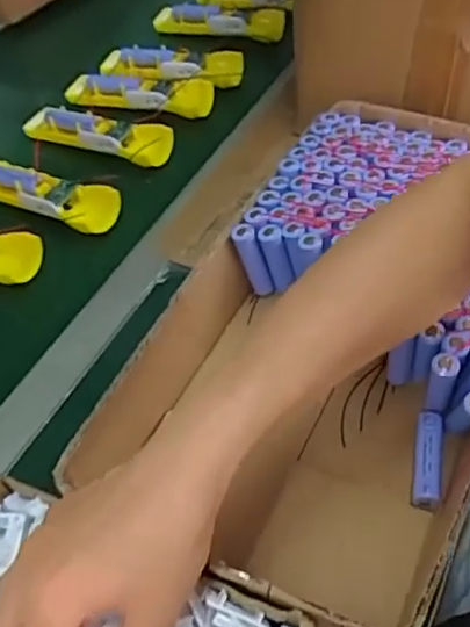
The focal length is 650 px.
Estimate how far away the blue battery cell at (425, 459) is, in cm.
44.7
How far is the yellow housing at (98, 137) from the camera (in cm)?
66.4
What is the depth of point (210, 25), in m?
0.778
